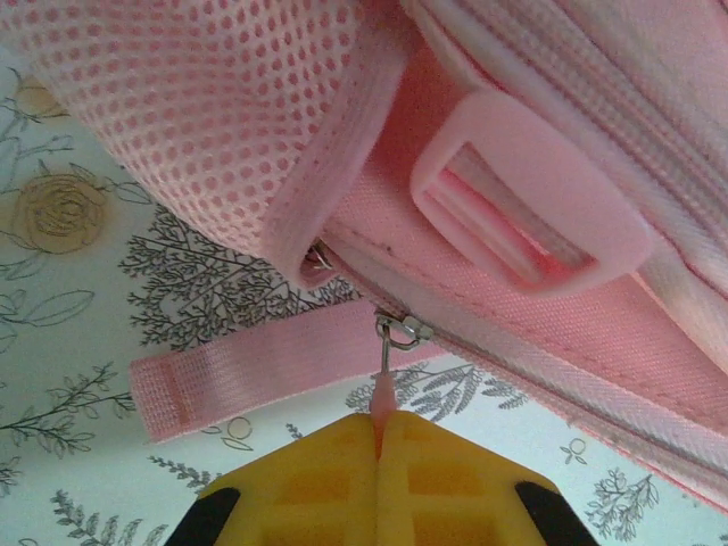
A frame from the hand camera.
What depth would a depth sensor at the camera report for the spot at x=404, y=482? Report lengths in mm. The depth is 65 millimeters.
Is the gap between the camera and the spot at x=157, y=408 smaller than 300 millimeters? (Y/N) Y
What is the depth value of the spot at x=58, y=527? Report lengths in mm. The camera is 133 millimeters from the spot at x=58, y=527.
how far the spot at x=38, y=498 from the spot at x=439, y=388
Report lengths in mm. Straight line: 130 millimeters.
How far do you reckon the spot at x=404, y=482 is from the spot at x=58, y=527? Report lengths in mm. Somewhere around 129 millimeters.
Distance from camera to the spot at x=439, y=388: does it exceed 80 millimeters? (Y/N) Y
Camera-to-spot at x=36, y=363 range? Report lengths in mm. 136 millimeters or so.
